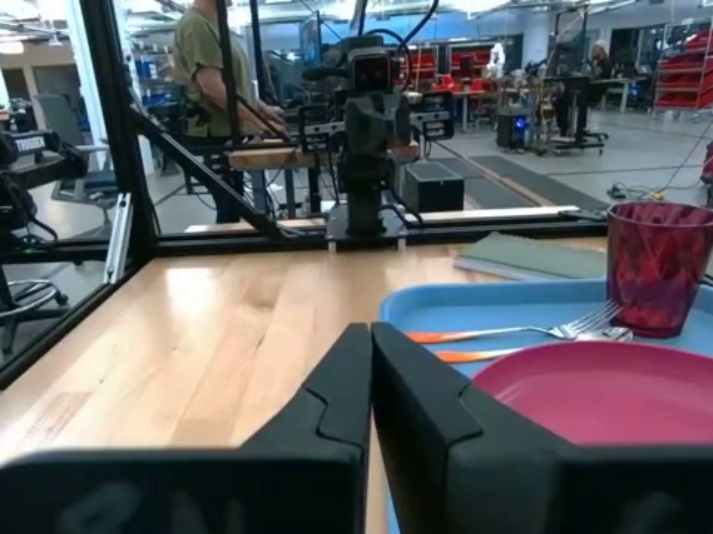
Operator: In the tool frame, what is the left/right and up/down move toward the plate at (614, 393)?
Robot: It's 7.9 inches to the right and 6.3 inches down.
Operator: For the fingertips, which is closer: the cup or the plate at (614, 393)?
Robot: The plate is nearest.
